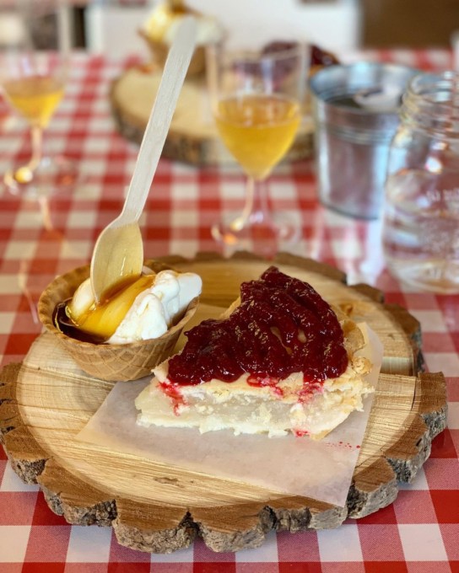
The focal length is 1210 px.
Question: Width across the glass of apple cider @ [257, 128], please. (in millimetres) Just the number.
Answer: 53

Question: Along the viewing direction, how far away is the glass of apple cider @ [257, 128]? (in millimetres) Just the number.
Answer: 760

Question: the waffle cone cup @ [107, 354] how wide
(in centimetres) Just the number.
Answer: 7.0

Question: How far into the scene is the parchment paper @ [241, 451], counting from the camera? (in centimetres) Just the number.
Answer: 59.6

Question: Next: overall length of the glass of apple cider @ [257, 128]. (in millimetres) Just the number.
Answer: 127

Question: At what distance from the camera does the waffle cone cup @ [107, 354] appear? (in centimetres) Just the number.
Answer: 60.5

